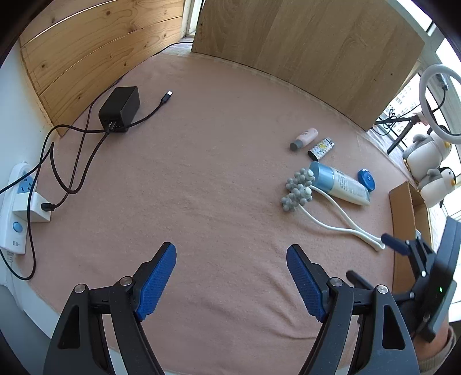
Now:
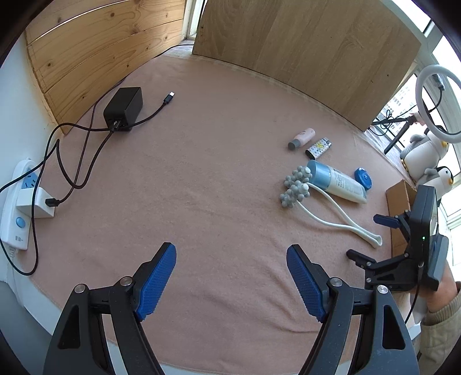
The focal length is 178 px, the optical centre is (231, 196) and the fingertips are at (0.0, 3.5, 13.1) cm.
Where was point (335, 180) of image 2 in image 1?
[339, 182]
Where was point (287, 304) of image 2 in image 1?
[288, 311]
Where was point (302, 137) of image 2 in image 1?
[305, 138]
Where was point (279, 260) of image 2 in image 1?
[281, 266]
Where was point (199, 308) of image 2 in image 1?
[197, 315]
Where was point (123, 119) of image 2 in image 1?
[118, 120]
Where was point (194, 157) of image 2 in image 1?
[193, 159]
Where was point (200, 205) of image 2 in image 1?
[198, 209]
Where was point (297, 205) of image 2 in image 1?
[299, 209]
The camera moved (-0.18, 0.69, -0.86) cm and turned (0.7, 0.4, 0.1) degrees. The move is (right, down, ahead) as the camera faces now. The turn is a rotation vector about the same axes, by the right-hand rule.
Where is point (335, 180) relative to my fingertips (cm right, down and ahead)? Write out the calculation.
In image 1: (339, 182)
Lens distortion: too large to triangulate
Estimated depth ≈ 23.7 cm
Right of the camera ≈ 16.0 cm
Down from the camera ≈ -2.5 cm
From the fingertips = (right, down, depth) − fingertips = (16.0, -2.5, 23.7) − (0.0, 3.5, 13.1) = (16.0, -6.0, 10.6) cm
Would closing now pinch that exact spot? no
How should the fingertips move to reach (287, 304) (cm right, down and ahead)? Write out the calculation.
In image 1: (288, 311)
Lens distortion: too large to triangulate
Estimated depth ≈ 17.6 cm
Right of the camera ≈ 6.8 cm
Down from the camera ≈ 12.9 cm
From the fingertips = (right, down, depth) − fingertips = (6.8, 12.9, 17.6) − (0.0, 3.5, 13.1) = (6.8, 9.4, 4.5) cm
Would closing now pinch that exact spot? no
